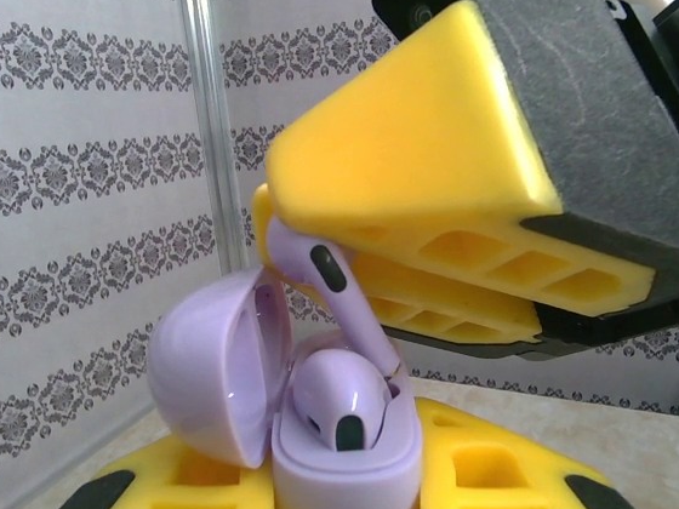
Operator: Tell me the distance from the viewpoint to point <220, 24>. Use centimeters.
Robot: 75.1 cm
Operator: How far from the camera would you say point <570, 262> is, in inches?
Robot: 2.6 in
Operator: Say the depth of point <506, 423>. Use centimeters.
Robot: 58.1 cm
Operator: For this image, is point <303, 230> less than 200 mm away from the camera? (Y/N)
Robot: Y
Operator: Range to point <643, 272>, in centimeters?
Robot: 6.7 cm
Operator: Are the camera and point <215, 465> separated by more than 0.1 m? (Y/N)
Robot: N
